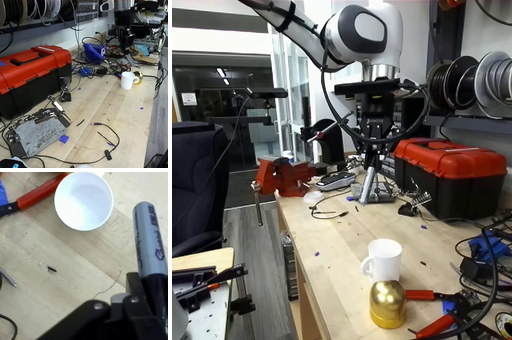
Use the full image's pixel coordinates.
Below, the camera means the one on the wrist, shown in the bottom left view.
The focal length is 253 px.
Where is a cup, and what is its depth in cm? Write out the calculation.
Position in the image: (83, 201)
Edge pixels: (54, 198), (112, 191)
Size in pixels = √((112 - 54)² + (198 - 191)²) = 58 px
Physical size ≈ 7.3 cm
Distance from the camera = focal length · physical size / size in pixels = 253 · 7.3 / 58 = 31.8 cm
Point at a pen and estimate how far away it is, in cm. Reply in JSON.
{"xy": [150, 239], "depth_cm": 18.4}
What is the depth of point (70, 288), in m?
0.41
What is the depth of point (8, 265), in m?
0.41
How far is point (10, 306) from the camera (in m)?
0.41
